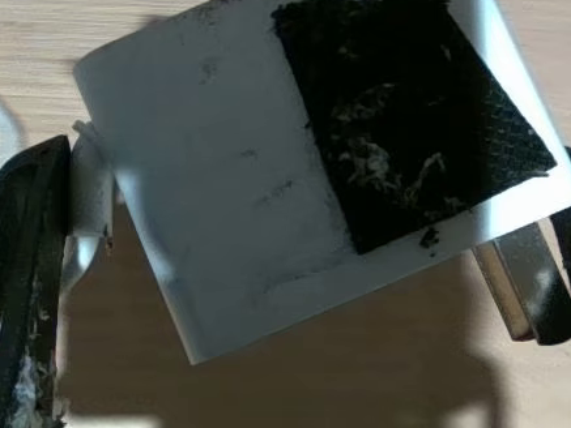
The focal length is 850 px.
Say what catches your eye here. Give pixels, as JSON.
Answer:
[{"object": "adapter", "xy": [319, 135]}]

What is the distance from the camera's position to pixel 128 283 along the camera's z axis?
244mm

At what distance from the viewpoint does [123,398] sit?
239 millimetres

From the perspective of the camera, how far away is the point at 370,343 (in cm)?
24.7

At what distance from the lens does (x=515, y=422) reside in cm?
24.9

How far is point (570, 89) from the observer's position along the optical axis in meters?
0.273

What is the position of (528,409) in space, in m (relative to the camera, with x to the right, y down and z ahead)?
(0.070, 0.057, 0.251)

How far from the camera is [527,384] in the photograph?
0.252 metres

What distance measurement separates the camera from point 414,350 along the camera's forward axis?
248 millimetres

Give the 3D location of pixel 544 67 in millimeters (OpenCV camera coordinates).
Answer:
(82, -47, 273)

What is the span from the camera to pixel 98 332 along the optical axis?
0.243 meters
